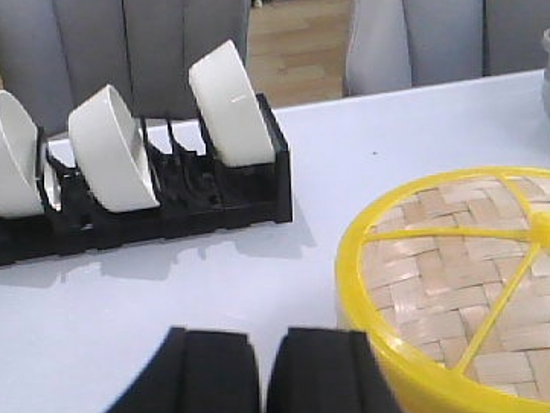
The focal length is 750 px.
Distance from camera: which is greater, the spot at column 275, row 142 or the spot at column 363, row 284?
=> The spot at column 275, row 142.
Estimate the distance that separates the spot at column 34, row 70 and the spot at column 243, row 282. Measure in m.
=> About 0.953 m.
Could you estimate how far the spot at column 427, row 363 is from the camera? Measure in m.
=> About 0.358 m.
At what distance from the camera does the spot at column 243, row 282 appear? Measure in m.
=> About 0.634 m.
Judging by depth only, is the spot at column 427, row 250 nearer to the viewer than the spot at column 12, row 73? True or false?
=> True.
the depth at the spot at column 34, row 70? Measure in m.
=> About 1.421 m.
